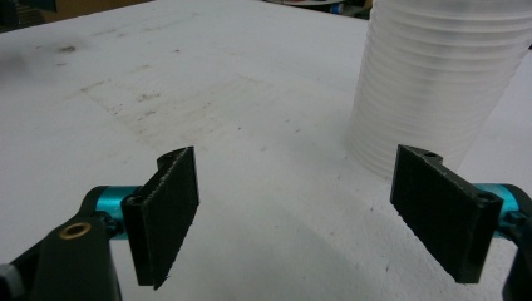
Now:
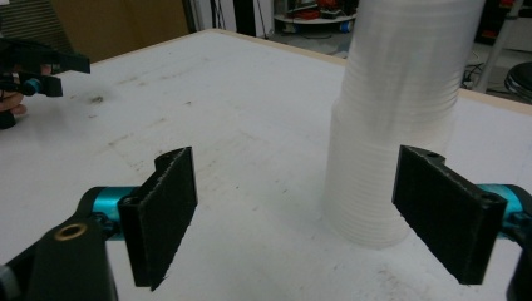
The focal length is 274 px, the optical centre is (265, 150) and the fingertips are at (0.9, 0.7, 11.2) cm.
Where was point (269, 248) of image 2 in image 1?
[285, 191]
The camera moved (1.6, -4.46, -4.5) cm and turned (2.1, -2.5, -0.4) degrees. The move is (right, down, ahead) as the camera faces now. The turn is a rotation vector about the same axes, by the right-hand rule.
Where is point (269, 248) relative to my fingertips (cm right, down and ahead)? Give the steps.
In image 1: (285, 191)
Lens distortion: small
With the camera's turn undone = (285, 191) rotated by (-2.1, 2.5, 0.4) degrees = (297, 202)
Disparity in y = 202 - 248 = -46 px
Pixels from centre = 202 - 150 = 52 px
Depth = (focal length * move down - pixels from centre * move ahead) / disparity = (274 * (-4.46) - 52 * (-4.5)) / (-46) = (-1222.04 - (-234)) / (-46) = -988.04 / (-46) = 21.5 cm
Right of the camera = (x - centre x) * depth / focal length = (269 - 265) * 21.5 / 274 = 0.3 cm
Down from the camera = (y - centre y) * depth / focal length = (248 - 150) * 21.5 / 274 = 7.7 cm
From the fingertips = (right, down, depth) - fingertips = (0.3, 7.7, 21.5) - (0.9, 0.7, 11.2) = (-0.6, 7.0, 10.3) cm
Is that point where the fingertips would close? no
